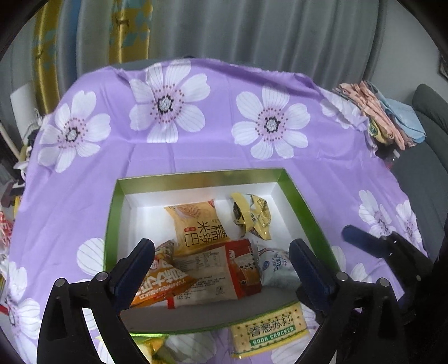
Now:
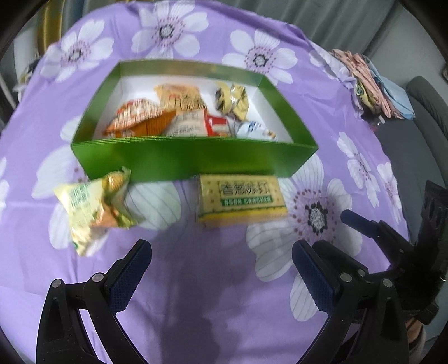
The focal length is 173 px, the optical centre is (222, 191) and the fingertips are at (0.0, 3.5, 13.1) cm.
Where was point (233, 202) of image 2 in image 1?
[260, 340]
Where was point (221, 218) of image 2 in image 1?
[251, 354]
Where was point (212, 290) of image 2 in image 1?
out of view
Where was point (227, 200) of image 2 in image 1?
[255, 340]
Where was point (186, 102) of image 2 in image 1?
[204, 234]
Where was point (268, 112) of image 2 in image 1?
[288, 211]
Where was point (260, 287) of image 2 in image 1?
out of view
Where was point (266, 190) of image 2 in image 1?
[290, 321]
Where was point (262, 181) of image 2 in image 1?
[286, 313]
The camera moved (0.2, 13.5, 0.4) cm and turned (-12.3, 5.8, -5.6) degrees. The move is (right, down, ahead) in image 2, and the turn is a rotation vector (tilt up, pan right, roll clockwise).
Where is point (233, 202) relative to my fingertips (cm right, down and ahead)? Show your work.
Match in image 1: (260, 340)
Lens distortion: too large to triangulate
Depth ≈ 17.9 cm
Right of the camera = (x - centre x) · depth / focal length = (233 - 222) · 17.9 / 173 = 1.1 cm
Down from the camera = (y - centre y) · depth / focal length = (202 - 191) · 17.9 / 173 = 1.1 cm
From the fingertips = (right, down, depth) - fingertips = (1.1, 1.1, 17.9) - (0.0, 3.5, 13.1) = (1.1, -2.4, 4.8) cm
Between the fingers? no
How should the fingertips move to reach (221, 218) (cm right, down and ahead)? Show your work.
Match in image 1: (251, 354)
Lens distortion: too large to triangulate
Depth ≈ 16.8 cm
Right of the camera = (x - centre x) · depth / focal length = (221 - 222) · 16.8 / 173 = -0.1 cm
Down from the camera = (y - centre y) · depth / focal length = (218 - 191) · 16.8 / 173 = 2.6 cm
From the fingertips = (right, down, depth) - fingertips = (-0.1, 2.6, 16.8) - (0.0, 3.5, 13.1) = (-0.1, -0.9, 3.7) cm
Between the fingers? no
